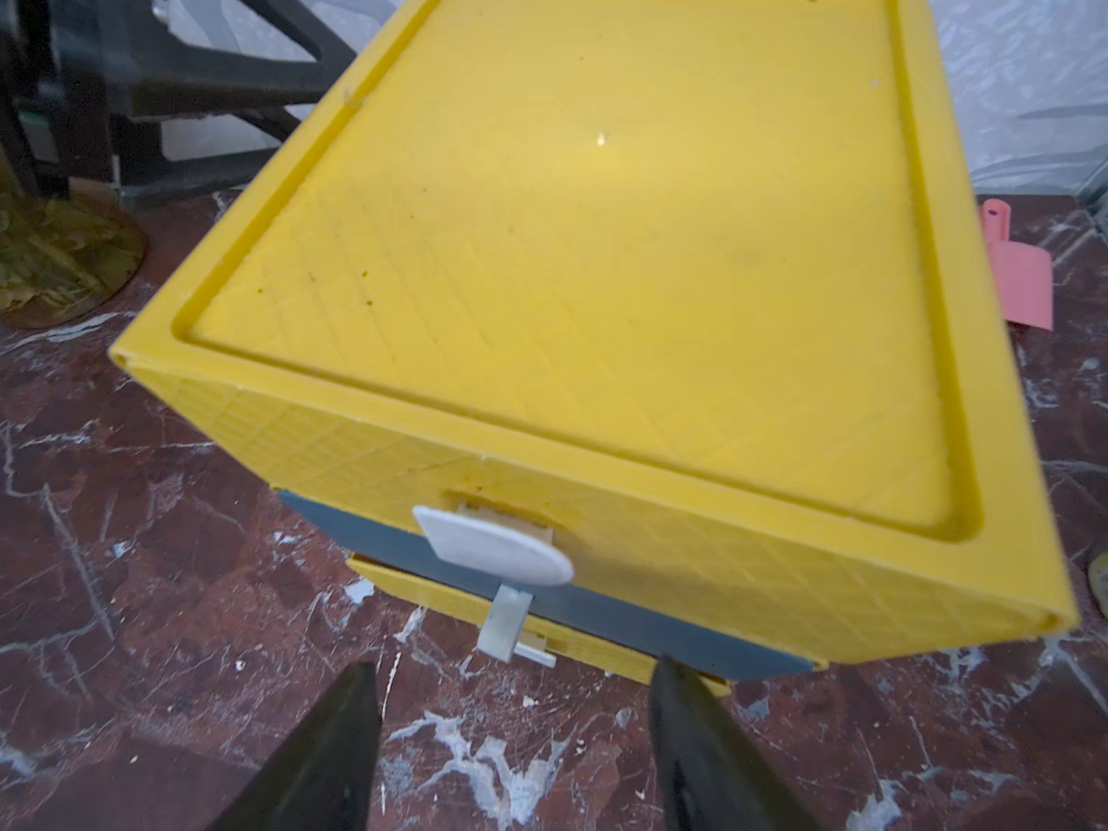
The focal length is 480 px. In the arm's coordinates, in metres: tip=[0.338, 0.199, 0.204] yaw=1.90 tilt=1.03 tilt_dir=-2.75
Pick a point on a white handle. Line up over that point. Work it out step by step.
White handle: pixel (493, 547)
Where the gripper would land: (551, 716)
Gap right in the picture ≈ -0.006 m
Gap up in the picture ≈ 0.026 m
Picture right, in the arm's axes = (cos(yaw), sin(yaw)) = (cos(1.90), sin(1.90)) = (-0.323, 0.946)
Picture up, in the arm's axes = (-sin(yaw), cos(yaw)) = (-0.946, -0.323)
Move = gap right * picture right + gap up * picture up = -0.006 * (-0.323, 0.946) + 0.026 * (-0.946, -0.323) = (-0.023, -0.014) m
New position = tip + move = (0.338, 0.199) + (-0.023, -0.014) = (0.315, 0.185) m
Distance to move = sqrt((-0.023)^2 + (-0.014)^2) = 0.027 m
Lined up before moving (within 0.02 m)? 0.027 >= 0.02, so no
